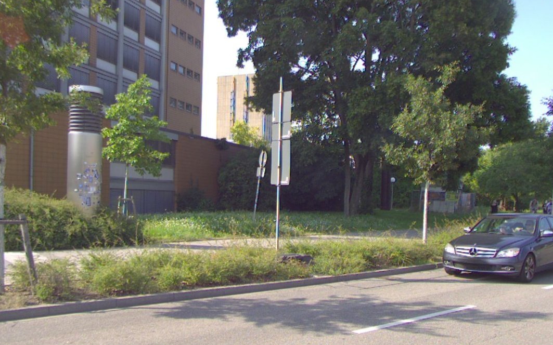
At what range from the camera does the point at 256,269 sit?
981 centimetres

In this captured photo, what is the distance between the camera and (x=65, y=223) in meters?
13.0

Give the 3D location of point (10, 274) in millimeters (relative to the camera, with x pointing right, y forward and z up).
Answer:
(-4195, 7687, -1538)

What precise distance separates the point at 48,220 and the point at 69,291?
6181 millimetres

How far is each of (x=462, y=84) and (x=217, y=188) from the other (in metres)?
15.8

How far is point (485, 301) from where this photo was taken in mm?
8557

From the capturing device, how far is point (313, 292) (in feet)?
29.7

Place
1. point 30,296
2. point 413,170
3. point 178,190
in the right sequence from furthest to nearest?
point 178,190
point 413,170
point 30,296

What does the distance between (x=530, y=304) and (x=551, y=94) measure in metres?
18.5

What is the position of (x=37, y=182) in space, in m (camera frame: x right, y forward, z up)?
(-9.91, 20.59, -0.38)

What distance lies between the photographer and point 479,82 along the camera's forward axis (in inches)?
1045

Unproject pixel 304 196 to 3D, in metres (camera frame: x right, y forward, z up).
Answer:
(1.96, 38.56, -1.75)

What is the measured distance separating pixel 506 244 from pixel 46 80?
31.2 ft

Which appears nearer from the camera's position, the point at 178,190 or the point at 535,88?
the point at 535,88

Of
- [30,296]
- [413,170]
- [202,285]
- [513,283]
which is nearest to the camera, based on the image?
[30,296]

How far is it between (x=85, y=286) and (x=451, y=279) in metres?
7.41

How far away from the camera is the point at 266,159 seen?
136 ft

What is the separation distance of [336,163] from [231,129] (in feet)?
100

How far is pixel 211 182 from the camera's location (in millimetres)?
33528

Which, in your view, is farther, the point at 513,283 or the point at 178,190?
the point at 178,190

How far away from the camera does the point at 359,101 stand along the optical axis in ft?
77.1

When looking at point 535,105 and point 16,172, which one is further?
point 535,105

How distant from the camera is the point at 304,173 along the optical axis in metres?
39.4
